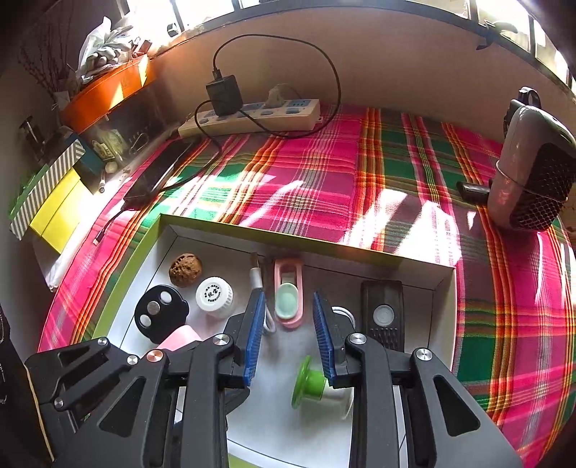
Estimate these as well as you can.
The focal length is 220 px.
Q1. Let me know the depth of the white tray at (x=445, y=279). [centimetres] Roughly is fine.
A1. approx. 12 centimetres

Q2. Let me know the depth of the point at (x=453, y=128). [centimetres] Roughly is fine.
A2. approx. 26 centimetres

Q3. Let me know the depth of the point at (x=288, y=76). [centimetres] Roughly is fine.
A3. approx. 32 centimetres

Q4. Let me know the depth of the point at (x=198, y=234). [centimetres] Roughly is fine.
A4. approx. 19 centimetres

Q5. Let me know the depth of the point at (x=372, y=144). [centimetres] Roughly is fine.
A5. approx. 25 centimetres

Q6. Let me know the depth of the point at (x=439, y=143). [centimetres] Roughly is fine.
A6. approx. 24 centimetres

